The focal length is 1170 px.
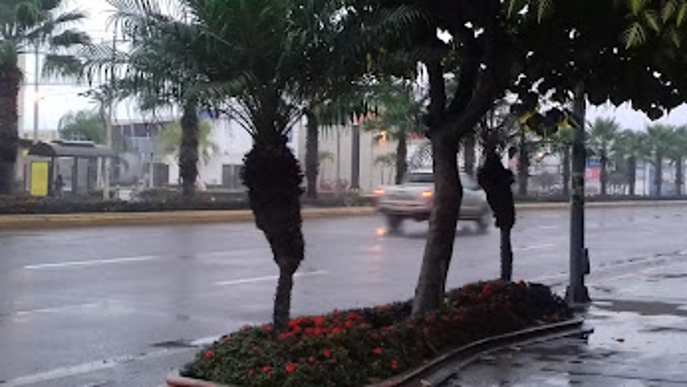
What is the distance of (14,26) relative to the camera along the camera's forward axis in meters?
34.1

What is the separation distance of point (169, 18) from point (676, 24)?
4.19 meters

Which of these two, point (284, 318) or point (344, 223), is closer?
point (284, 318)

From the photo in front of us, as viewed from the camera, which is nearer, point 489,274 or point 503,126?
point 503,126

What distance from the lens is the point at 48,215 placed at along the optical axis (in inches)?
1328

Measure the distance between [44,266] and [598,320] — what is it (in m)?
9.94

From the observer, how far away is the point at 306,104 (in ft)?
34.0

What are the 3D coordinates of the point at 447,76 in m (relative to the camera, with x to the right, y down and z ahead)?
(1.34, -1.50, 14.90)

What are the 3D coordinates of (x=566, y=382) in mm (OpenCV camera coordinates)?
(1917, 1616, 10034)

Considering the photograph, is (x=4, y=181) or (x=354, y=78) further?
(x=4, y=181)

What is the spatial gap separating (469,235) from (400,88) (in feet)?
67.4

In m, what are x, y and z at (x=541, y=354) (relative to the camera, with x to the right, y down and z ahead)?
(1.95, 1.59, 11.57)

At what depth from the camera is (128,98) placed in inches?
403

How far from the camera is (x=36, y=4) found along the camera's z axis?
3425cm

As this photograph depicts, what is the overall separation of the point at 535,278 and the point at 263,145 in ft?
38.3

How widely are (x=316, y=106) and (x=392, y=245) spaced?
56.8 ft

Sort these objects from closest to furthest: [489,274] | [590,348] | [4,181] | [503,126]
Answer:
[590,348] < [503,126] < [489,274] < [4,181]

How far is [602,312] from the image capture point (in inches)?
608

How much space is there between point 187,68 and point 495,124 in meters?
7.04

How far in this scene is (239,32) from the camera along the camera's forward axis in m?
9.53

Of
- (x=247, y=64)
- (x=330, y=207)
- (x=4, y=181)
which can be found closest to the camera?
(x=247, y=64)

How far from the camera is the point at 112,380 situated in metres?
10.4

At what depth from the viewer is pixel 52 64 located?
1338 inches
